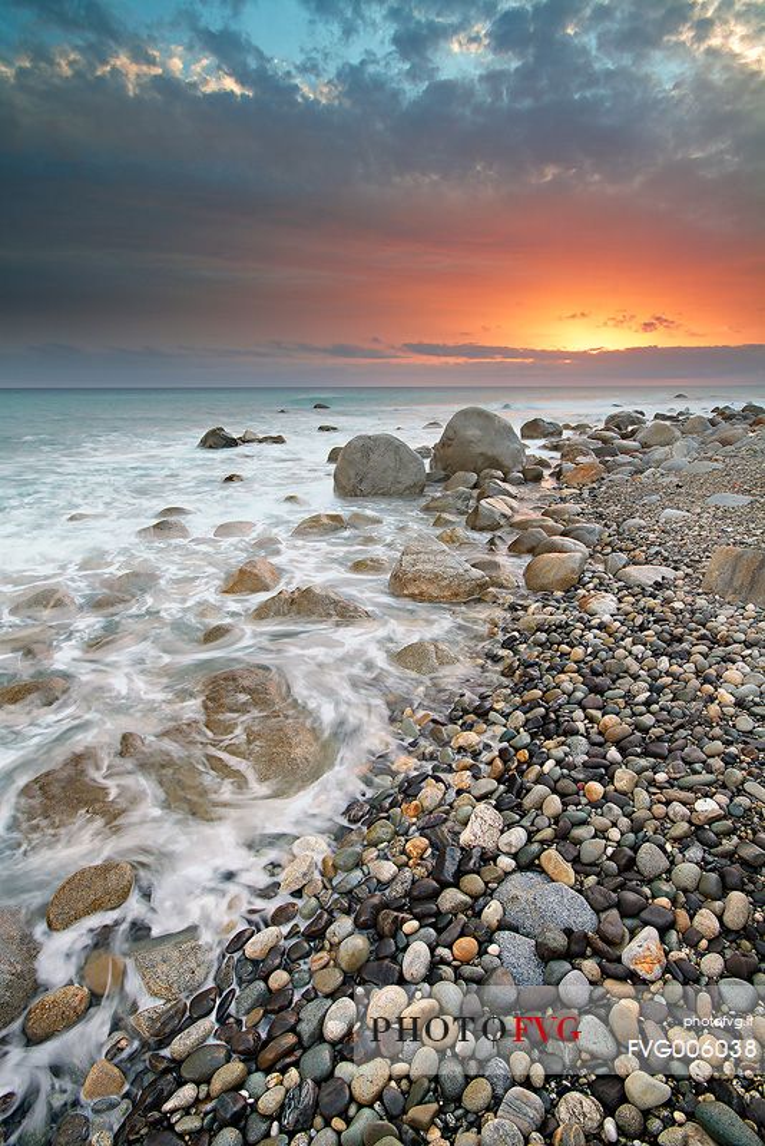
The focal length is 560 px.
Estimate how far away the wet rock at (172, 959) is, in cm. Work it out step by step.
Opposite edges: (137, 973), (213, 950)
True size ≈ 30.8 cm
Apparent size = √((213 − 137)² + (973 − 950)²) = 79 px
Depth = focal length × true size / apparent size = 560 × 30.8 / 79 = 218.3 cm
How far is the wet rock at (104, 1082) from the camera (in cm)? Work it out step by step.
Opposite edges: (82, 1085), (126, 1085)
True size ≈ 14.3 cm
Apparent size = 126 − 82 = 44 px
Depth = focal length × true size / apparent size = 560 × 14.3 / 44 = 182.0 cm
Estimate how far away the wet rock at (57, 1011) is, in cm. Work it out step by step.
Opposite edges: (23, 1030), (90, 994)
True size ≈ 27.6 cm
Apparent size = √((90 − 23)² + (1030 − 994)²) = 76 px
Depth = focal length × true size / apparent size = 560 × 27.6 / 76 = 203.4 cm
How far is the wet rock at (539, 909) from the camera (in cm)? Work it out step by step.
Opposite edges: (497, 887), (594, 932)
True size ≈ 40.5 cm
Apparent size = √((594 − 497)² + (932 − 887)²) = 107 px
Depth = focal length × true size / apparent size = 560 × 40.5 / 107 = 212.0 cm
